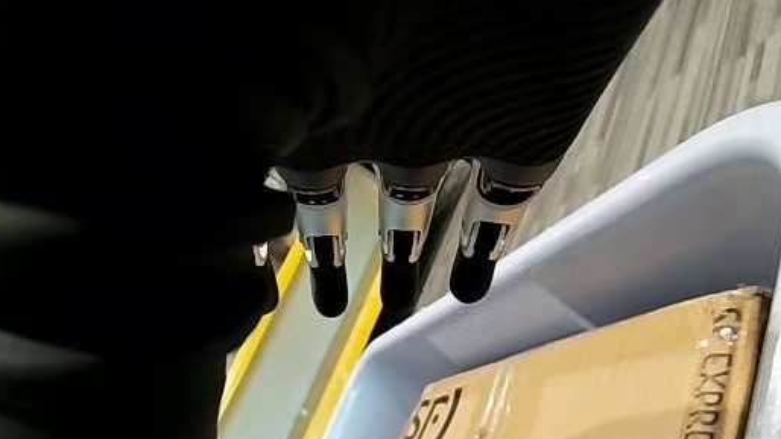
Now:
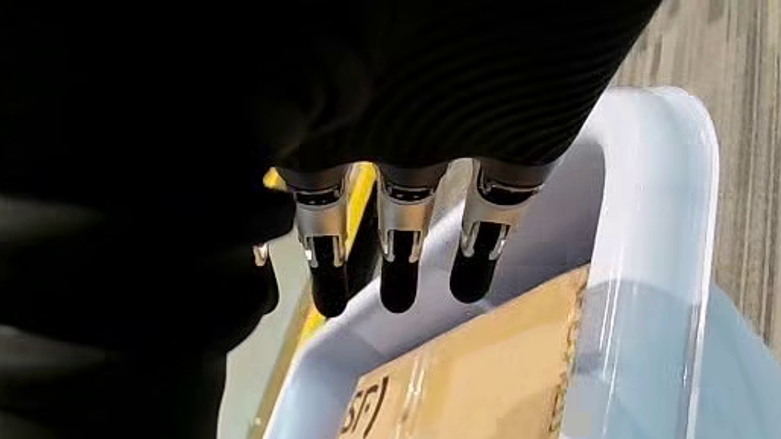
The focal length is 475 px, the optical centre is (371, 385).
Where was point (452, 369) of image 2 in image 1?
[542, 390]
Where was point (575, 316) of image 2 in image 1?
[713, 348]
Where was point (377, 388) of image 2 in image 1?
[448, 399]
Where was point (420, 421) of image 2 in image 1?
out of view
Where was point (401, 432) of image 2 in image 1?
out of view
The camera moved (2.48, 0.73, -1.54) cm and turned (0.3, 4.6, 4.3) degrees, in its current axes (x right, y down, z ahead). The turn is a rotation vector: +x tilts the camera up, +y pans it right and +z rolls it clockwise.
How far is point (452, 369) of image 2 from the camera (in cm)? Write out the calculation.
Match in image 1: (542, 390)
Lens distortion: small
Without the rotation = (542, 390) rotated by (-0.3, -4.6, -4.3) degrees = (500, 381)
Shift in x = 500 − 452 = 48 px
Pixels from centre = 500 − 371 = 129 px
Depth = (focal length × move right − pixels from centre × move ahead) / shift = (475 × 2.48 − 129 × (-1.54)) / 48 = (1178 − (-198.66)) / 48 = 1376.66 / 48 = 28.7 cm
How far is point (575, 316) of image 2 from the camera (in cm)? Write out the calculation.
Match in image 1: (713, 348)
Lens distortion: small
Without the rotation = (713, 348) rotated by (-0.3, -4.6, -4.3) degrees = (655, 330)
Shift in x = 655 − 575 = 80 px
Pixels from centre = 655 − 371 = 284 px
Depth = (focal length × move right − pixels from centre × move ahead) / shift = (475 × 2.48 − 284 × (-1.54)) / 80 = (1178 − (-437.36)) / 80 = 1615.36 / 80 = 20.2 cm
